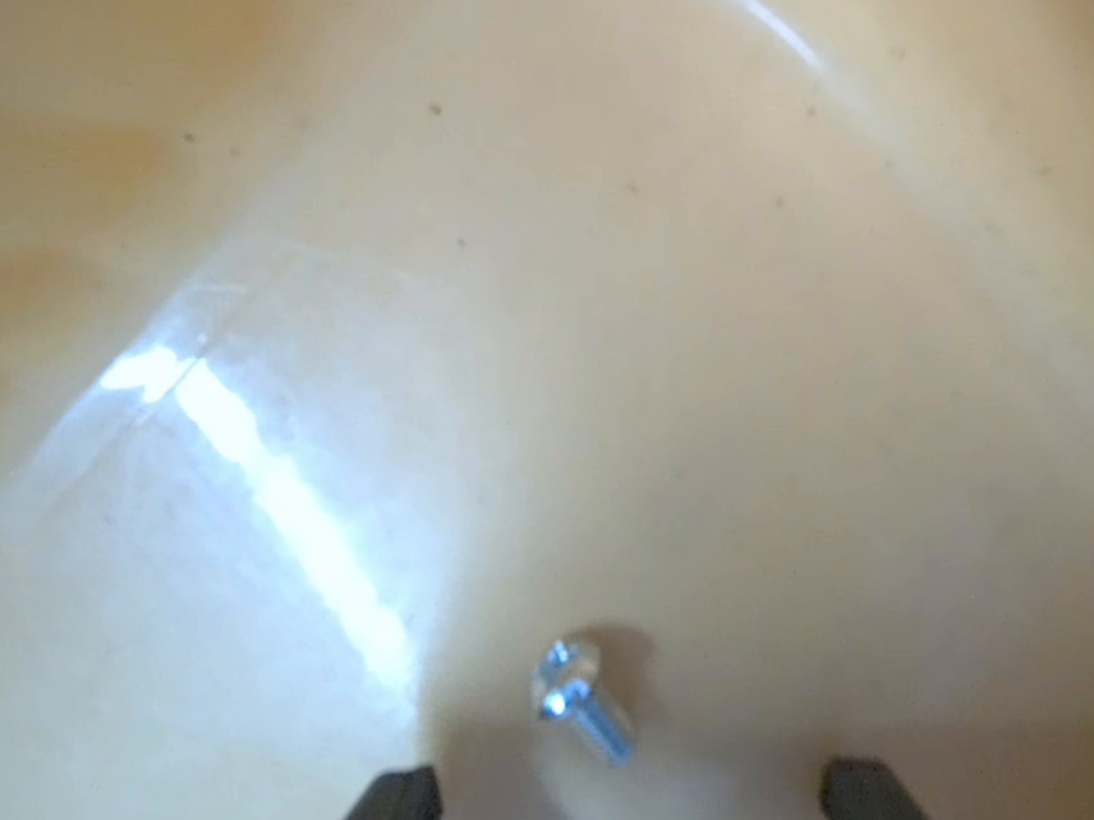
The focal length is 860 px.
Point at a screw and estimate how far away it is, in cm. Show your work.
Location: (566, 695)
Edge pixels: (551, 646), (600, 756)
Size in pixels = sqrt((600 - 551)^2 + (756 - 646)^2) = 120 px
Physical size: about 1.4 cm
Distance = focal length * physical size / size in pixels = 860 * 1.4 / 120 = 10.0 cm
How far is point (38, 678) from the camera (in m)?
0.106
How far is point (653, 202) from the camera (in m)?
0.093
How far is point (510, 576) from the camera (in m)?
0.102
